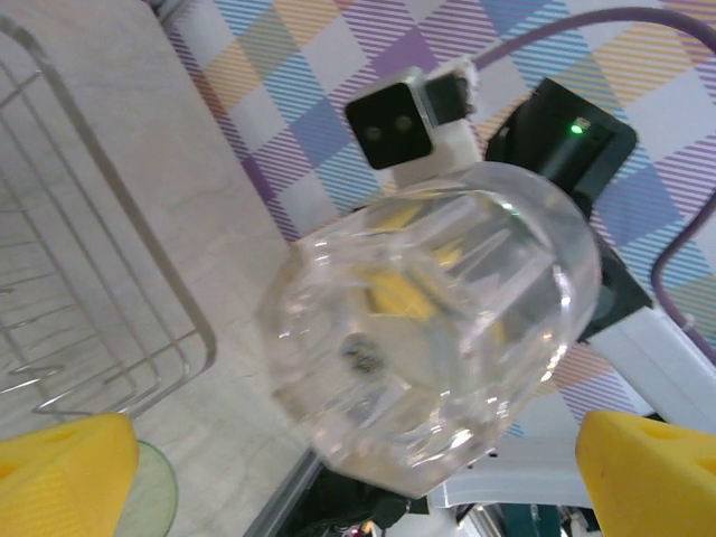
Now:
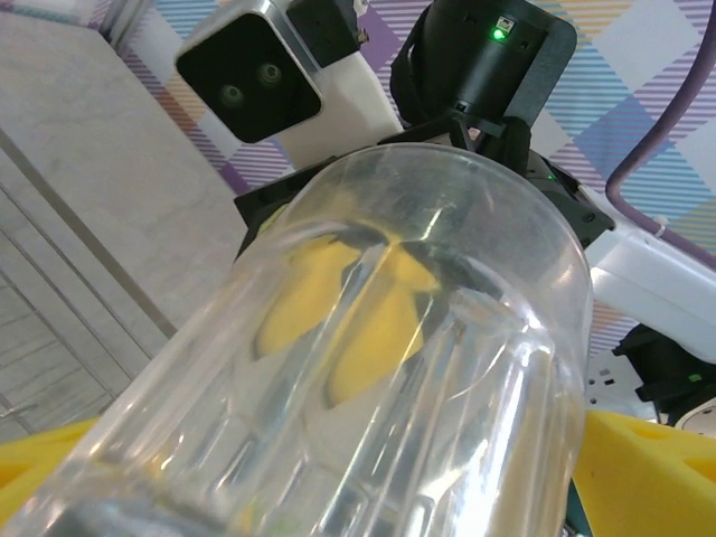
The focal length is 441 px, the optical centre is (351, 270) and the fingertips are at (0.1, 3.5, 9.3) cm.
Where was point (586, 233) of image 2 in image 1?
[629, 302]
